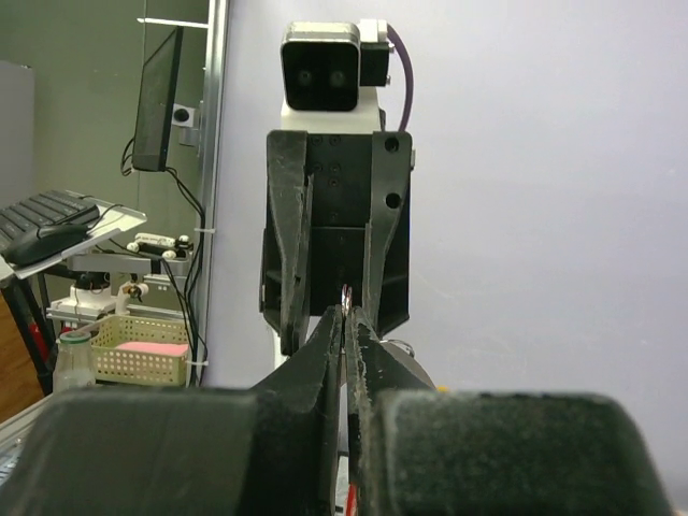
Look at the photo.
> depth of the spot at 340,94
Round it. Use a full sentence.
The spot at 340,94 is at a depth of 24 centimetres.
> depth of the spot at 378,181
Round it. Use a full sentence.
The spot at 378,181 is at a depth of 22 centimetres.
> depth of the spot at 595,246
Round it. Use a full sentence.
The spot at 595,246 is at a depth of 75 centimetres.
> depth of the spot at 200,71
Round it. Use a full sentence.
The spot at 200,71 is at a depth of 77 centimetres.
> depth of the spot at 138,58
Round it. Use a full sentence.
The spot at 138,58 is at a depth of 229 centimetres.
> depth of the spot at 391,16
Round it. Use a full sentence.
The spot at 391,16 is at a depth of 72 centimetres.
